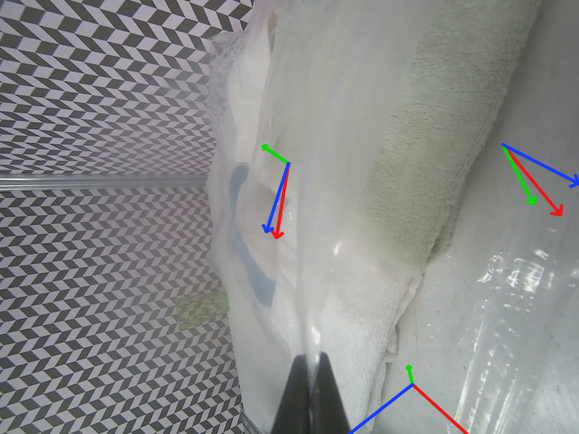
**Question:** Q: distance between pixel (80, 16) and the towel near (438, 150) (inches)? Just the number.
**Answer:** 19.1

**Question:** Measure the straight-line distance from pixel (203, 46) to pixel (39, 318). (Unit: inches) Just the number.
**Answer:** 26.4

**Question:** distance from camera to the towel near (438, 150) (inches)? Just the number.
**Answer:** 5.6

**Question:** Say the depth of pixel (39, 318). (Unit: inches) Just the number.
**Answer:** 21.7

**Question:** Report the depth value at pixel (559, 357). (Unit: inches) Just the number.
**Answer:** 4.3

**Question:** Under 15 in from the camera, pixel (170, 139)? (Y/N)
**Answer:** N

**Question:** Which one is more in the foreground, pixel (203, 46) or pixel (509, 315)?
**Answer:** pixel (509, 315)

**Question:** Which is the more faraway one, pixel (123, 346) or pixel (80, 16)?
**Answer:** pixel (123, 346)

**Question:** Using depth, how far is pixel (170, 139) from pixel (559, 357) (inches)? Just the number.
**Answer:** 29.1

